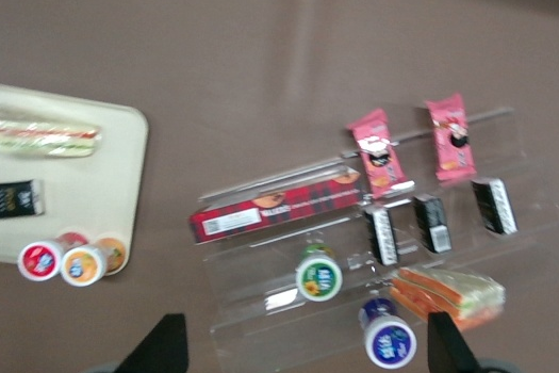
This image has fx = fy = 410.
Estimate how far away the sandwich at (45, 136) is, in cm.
63.4
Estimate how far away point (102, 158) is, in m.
0.637
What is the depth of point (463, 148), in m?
0.617
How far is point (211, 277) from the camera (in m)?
0.656
